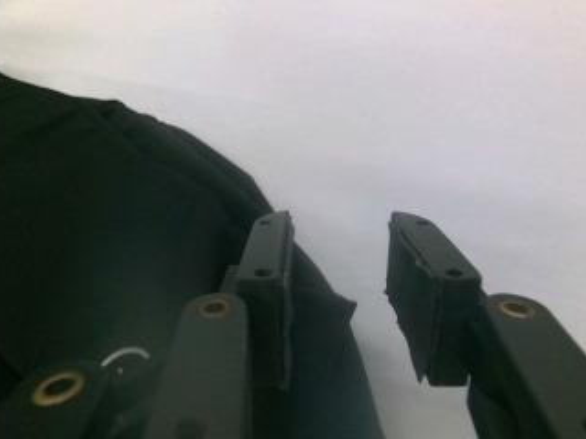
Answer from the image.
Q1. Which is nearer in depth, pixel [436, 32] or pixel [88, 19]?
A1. Pixel [436, 32].

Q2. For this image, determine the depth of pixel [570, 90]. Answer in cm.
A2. 20.0 cm.

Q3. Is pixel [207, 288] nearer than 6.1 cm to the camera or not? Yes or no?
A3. No.

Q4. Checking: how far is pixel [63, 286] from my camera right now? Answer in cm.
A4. 15.3 cm.

